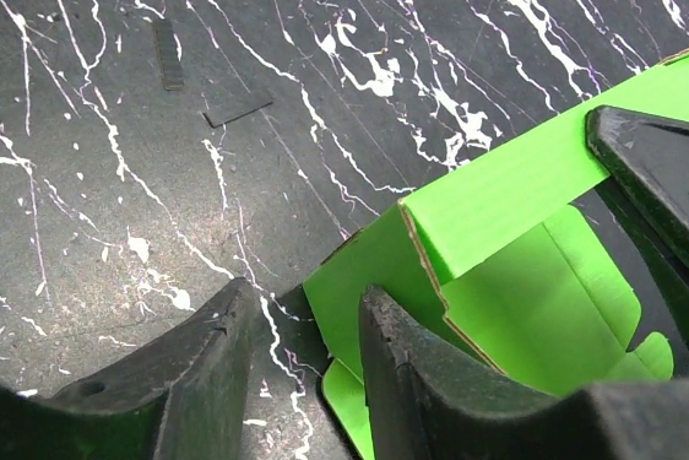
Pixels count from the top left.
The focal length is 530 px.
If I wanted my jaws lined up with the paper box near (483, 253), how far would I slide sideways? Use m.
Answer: Just about 0.045 m to the right.
